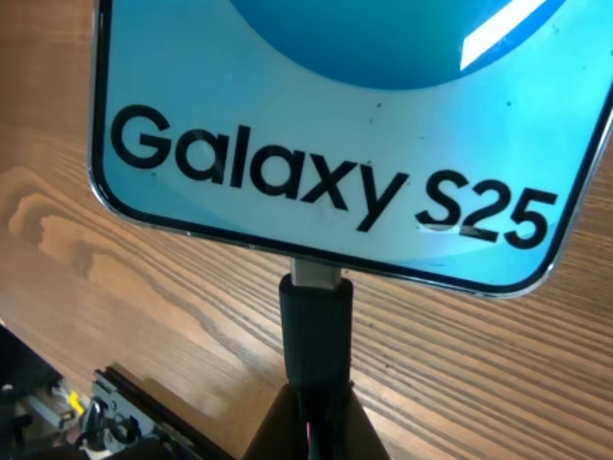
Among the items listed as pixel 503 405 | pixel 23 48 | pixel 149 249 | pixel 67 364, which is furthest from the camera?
pixel 23 48

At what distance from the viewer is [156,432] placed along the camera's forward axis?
0.438 metres

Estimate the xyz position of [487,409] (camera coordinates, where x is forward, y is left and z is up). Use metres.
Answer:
(0.283, -0.114, -0.113)

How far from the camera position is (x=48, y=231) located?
1.979ft

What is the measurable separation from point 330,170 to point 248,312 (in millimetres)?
345

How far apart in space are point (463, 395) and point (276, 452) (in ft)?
0.861

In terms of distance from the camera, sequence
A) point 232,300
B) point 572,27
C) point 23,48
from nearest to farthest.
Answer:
point 572,27 < point 232,300 < point 23,48

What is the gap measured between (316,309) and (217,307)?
0.356 m

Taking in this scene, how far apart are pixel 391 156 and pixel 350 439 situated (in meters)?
0.042

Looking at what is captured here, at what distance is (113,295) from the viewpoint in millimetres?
518

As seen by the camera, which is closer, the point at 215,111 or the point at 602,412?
the point at 215,111

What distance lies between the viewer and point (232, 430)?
41.4 cm

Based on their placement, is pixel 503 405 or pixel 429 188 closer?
pixel 429 188

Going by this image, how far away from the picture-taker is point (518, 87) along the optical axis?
63 mm

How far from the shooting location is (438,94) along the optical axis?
6.4cm

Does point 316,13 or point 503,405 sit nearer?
point 316,13

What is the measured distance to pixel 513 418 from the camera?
27.4cm

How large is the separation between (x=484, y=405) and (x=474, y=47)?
27.5 centimetres

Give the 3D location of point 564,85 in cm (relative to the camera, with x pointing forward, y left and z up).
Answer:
(6.3, -3.6, 2.0)

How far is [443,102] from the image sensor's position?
6.4 cm

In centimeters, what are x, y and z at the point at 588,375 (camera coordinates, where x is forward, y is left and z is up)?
(25.1, -15.9, -8.2)

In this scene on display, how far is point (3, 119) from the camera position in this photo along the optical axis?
2.211 ft

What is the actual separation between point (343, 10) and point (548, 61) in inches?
1.14
